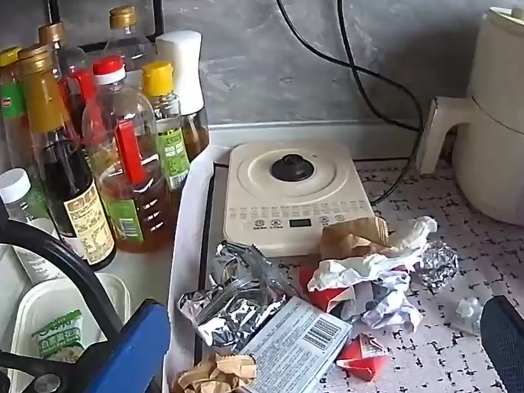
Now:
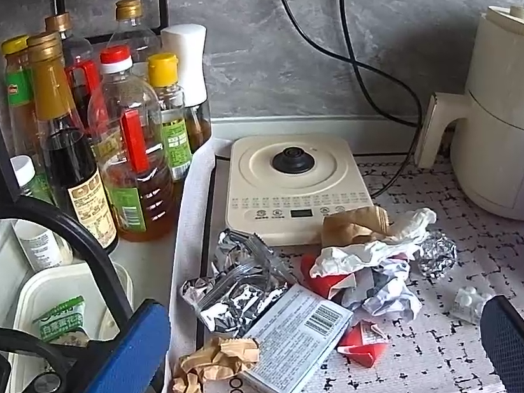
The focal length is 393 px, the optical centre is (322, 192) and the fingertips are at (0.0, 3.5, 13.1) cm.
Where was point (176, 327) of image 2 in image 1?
[175, 340]
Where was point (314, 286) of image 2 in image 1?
[312, 299]
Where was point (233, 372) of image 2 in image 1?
[230, 387]
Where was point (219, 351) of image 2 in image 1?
[216, 368]
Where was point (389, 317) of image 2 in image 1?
[389, 329]
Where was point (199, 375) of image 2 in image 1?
[196, 391]
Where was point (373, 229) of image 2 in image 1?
[372, 240]
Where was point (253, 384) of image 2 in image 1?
out of view
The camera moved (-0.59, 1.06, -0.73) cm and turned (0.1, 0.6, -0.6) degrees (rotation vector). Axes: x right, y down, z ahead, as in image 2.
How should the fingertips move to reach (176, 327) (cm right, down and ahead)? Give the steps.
Match in image 1: (175, 340)
Lens distortion: too large to triangulate
Estimated depth ≈ 31.2 cm
Right of the camera ≈ -12.7 cm
Down from the camera ≈ 11.7 cm
Offset = (right, down, depth) − fingertips = (-12.7, 11.7, 31.2) − (0.0, 3.5, 13.1) = (-12.7, 8.2, 18.1) cm
Would closing now pinch that exact spot? no
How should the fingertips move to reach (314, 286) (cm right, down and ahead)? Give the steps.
Match in image 1: (312, 299)
Lens distortion: small
Without the rotation = (312, 299) rotated by (-0.1, -0.6, 0.6) degrees = (307, 300)
Disparity in y = 300 − 286 = 14 px
Pixels from centre = 300 − 192 = 108 px
Depth = (focal length × move down − pixels from centre × move ahead) ÷ disparity = (393 × 1.06 − 108 × (-0.73)) ÷ 14 = (416.58 − (-78.84)) ÷ 14 = 495.42 ÷ 14 = 35.4 cm
Right of the camera ≈ -0.8 cm
Down from the camera ≈ 8.7 cm
Offset = (right, down, depth) − fingertips = (-0.8, 8.7, 35.4) − (0.0, 3.5, 13.1) = (-0.8, 5.2, 22.3) cm
Would closing now pinch that exact spot? no
